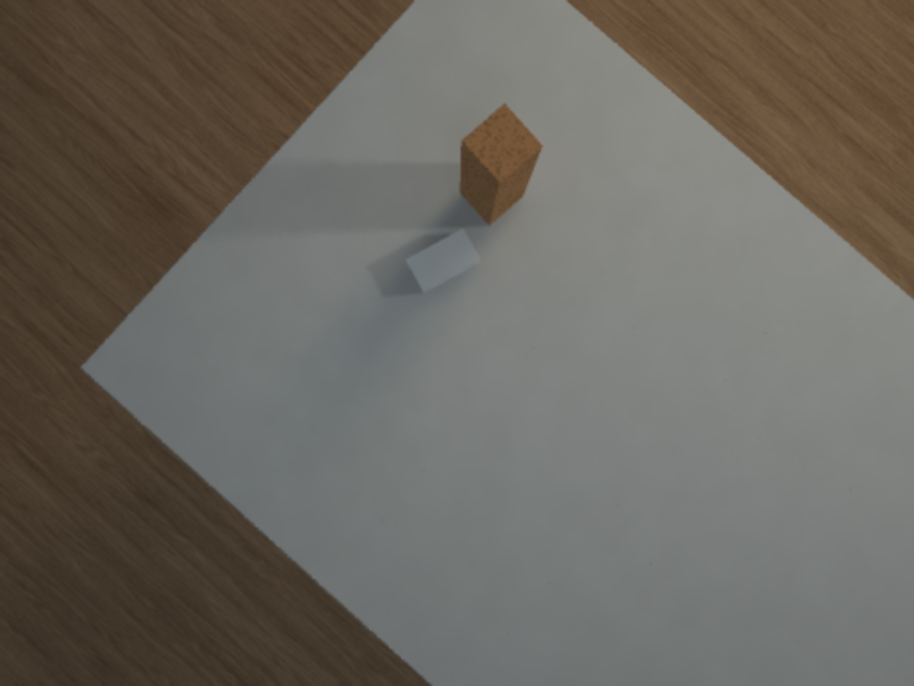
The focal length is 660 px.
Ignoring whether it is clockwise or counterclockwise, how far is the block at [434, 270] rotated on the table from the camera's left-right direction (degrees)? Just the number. 29
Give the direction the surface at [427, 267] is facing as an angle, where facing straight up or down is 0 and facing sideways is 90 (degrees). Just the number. 0
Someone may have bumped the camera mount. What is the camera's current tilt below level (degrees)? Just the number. 87
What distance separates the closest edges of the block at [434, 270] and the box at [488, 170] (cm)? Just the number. 3
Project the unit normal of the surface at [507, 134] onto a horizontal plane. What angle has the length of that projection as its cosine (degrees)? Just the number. 90
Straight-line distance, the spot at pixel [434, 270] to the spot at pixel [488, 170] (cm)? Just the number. 20
